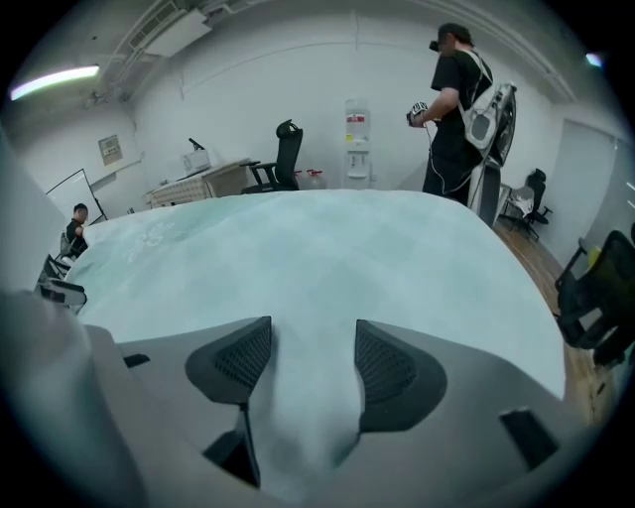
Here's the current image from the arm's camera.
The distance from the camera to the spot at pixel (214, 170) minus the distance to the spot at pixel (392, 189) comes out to -0.64 metres.
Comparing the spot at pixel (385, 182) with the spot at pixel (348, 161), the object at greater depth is the spot at pixel (385, 182).
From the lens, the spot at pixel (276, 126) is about 1.58 metres away.
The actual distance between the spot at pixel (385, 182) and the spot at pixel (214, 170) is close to 2.09 metres.
